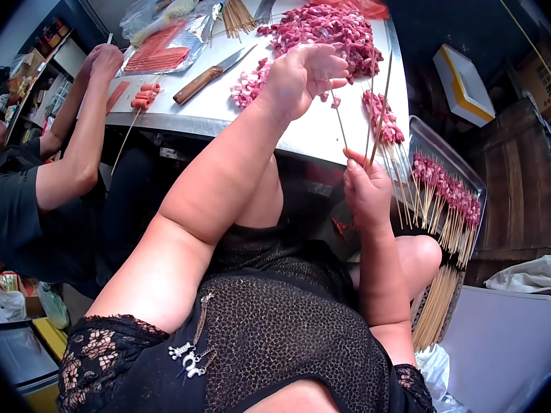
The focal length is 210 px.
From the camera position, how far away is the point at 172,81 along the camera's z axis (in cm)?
39.5

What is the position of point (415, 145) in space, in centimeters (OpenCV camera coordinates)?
(49.3, -21.1, 60.4)

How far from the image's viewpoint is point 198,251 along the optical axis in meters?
0.24

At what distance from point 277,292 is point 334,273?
0.24 meters

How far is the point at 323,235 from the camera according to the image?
82.5 cm

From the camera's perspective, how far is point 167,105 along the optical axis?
382 millimetres

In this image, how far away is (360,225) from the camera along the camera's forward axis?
30.5 cm

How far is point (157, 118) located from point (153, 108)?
0.04 metres

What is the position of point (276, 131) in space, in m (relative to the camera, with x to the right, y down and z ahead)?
(0.001, -0.093, 0.254)

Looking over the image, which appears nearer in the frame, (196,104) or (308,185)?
(196,104)

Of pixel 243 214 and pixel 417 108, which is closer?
pixel 243 214

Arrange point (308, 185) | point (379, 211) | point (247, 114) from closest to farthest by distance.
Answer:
1. point (247, 114)
2. point (379, 211)
3. point (308, 185)

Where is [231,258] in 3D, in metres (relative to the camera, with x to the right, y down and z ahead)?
(-0.073, 0.089, 0.346)

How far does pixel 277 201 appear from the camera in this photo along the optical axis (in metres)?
0.36

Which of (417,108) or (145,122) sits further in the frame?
(417,108)

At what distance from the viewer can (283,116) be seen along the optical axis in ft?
0.81

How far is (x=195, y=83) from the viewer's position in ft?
1.19

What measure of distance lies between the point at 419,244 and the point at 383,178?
195mm

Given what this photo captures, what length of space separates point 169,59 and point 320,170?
63.7cm

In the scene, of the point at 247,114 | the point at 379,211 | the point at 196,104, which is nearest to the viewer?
the point at 247,114

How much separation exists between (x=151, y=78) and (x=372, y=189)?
0.55 m

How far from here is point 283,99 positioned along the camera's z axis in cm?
22.8

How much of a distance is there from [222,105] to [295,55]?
212mm
